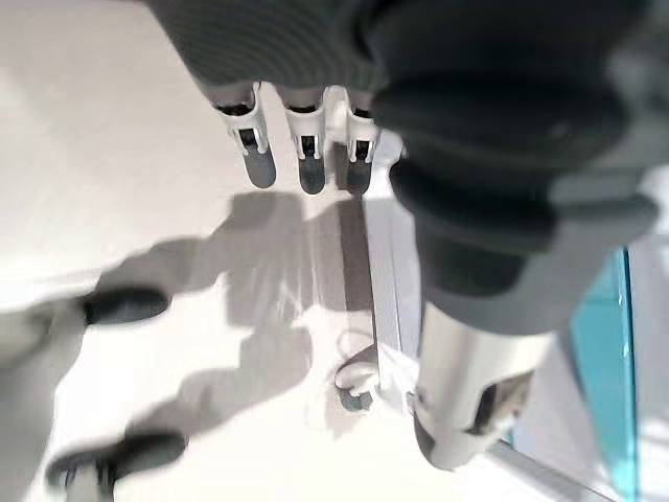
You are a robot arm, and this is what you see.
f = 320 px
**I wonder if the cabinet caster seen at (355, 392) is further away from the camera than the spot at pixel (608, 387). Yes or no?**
yes

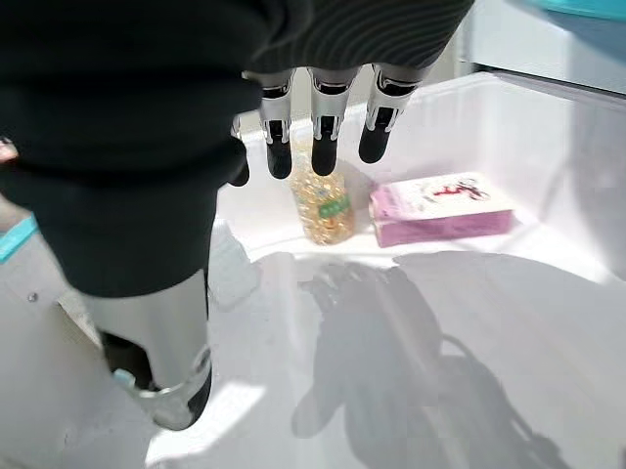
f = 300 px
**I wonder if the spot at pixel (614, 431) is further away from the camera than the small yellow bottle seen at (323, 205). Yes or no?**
no

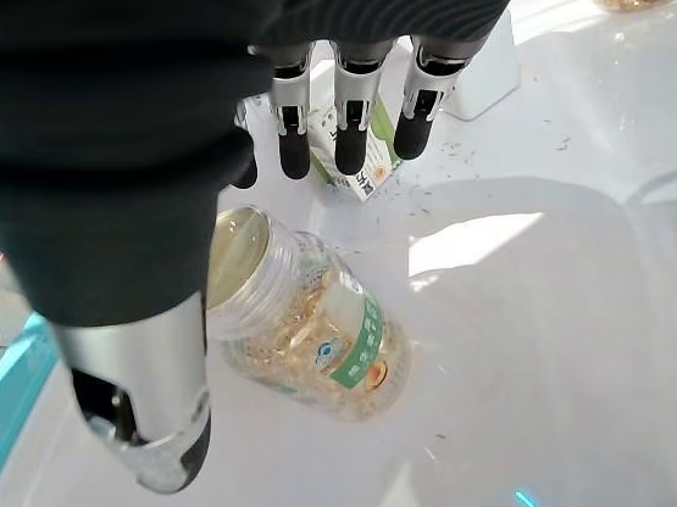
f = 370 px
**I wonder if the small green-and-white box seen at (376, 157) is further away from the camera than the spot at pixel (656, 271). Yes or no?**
yes

